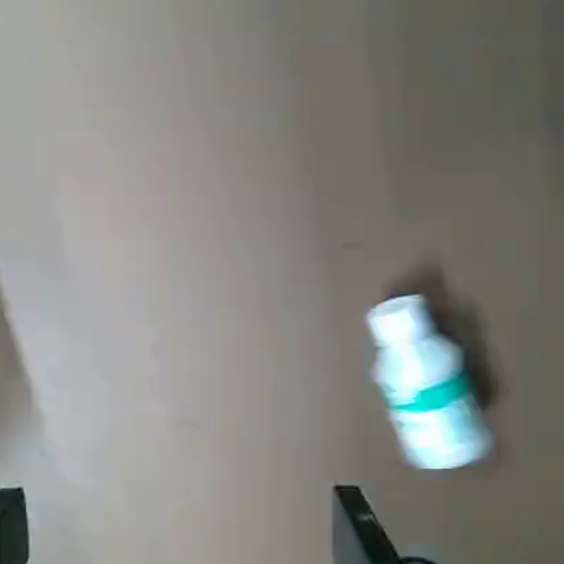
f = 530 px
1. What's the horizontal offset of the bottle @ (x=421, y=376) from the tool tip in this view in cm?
12.7 right
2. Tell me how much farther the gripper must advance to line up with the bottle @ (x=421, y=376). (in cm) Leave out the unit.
14.5
